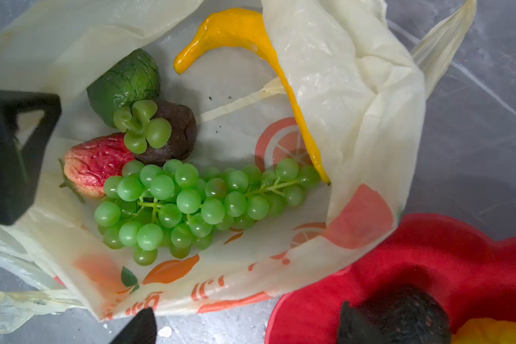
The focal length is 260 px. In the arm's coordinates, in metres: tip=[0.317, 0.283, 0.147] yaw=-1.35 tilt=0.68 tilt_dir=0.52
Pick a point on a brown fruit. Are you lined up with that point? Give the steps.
Brown fruit: pixel (179, 134)
Where the gripper would land, going straight down: (264, 287)
Gap right in the image ≈ -0.075 m
Gap up in the image ≈ 0.103 m
Image right, in the arm's axes = (cos(yaw), sin(yaw)) = (cos(-1.35), sin(-1.35)) = (0.219, -0.976)
Image up, in the arm's axes = (-sin(yaw), cos(yaw)) = (0.976, 0.219)
Move = gap right · image right + gap up · image up = -0.075 · (0.219, -0.976) + 0.103 · (0.976, 0.219) = (0.084, 0.096) m
New position = tip + move = (0.317, 0.283) + (0.084, 0.096) = (0.401, 0.379) m
Length of the move = √(0.084² + 0.096²) = 0.128 m
Lined up (within 0.02 m)? 0.128 ≥ 0.02, so no
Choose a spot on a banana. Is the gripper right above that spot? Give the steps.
Banana: pixel (243, 31)
Where the gripper would land, going straight down: (264, 287)
Gap right in the image ≈ -0.022 m
Gap up in the image ≈ 0.190 m
Image right, in the arm's axes = (cos(yaw), sin(yaw)) = (cos(-1.35), sin(-1.35)) = (0.219, -0.976)
Image up, in the arm's axes = (-sin(yaw), cos(yaw)) = (0.976, 0.219)
Move = gap right · image right + gap up · image up = -0.022 · (0.219, -0.976) + 0.190 · (0.976, 0.219) = (0.181, 0.063) m
New position = tip + move = (0.317, 0.283) + (0.181, 0.063) = (0.498, 0.346) m
Length of the move = √(0.181² + 0.063²) = 0.192 m
Lined up (within 0.02 m)? 0.192 ≥ 0.02, so no
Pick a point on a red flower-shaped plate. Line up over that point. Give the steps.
Red flower-shaped plate: pixel (457, 255)
Where the gripper would land, going straight down: (264, 287)
Gap right in the image ≈ 0.120 m
Gap up in the image ≈ 0.012 m
Image right, in the arm's axes = (cos(yaw), sin(yaw)) = (cos(-1.35), sin(-1.35)) = (0.219, -0.976)
Image up, in the arm's axes = (-sin(yaw), cos(yaw)) = (0.976, 0.219)
Move = gap right · image right + gap up · image up = 0.120 · (0.219, -0.976) + 0.012 · (0.976, 0.219) = (0.038, -0.114) m
New position = tip + move = (0.317, 0.283) + (0.038, -0.114) = (0.355, 0.169) m
Length of the move = √(0.038² + (-0.114)²) = 0.120 m
Lined up before the move (within 0.02 m)? 0.120 ≥ 0.02, so no
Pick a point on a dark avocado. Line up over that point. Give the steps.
Dark avocado: pixel (413, 315)
Where the gripper would land, going straight down: (264, 287)
Gap right in the image ≈ 0.087 m
Gap up in the image ≈ -0.020 m
Image right, in the arm's axes = (cos(yaw), sin(yaw)) = (cos(-1.35), sin(-1.35)) = (0.219, -0.976)
Image up, in the arm's axes = (-sin(yaw), cos(yaw)) = (0.976, 0.219)
Move = gap right · image right + gap up · image up = 0.087 · (0.219, -0.976) + (-0.020) · (0.976, 0.219) = (0.000, -0.089) m
New position = tip + move = (0.317, 0.283) + (0.000, -0.089) = (0.317, 0.194) m
Length of the move = √(0.000² + (-0.089)²) = 0.089 m
Lined up before the move (within 0.02 m)? 0.089 ≥ 0.02, so no
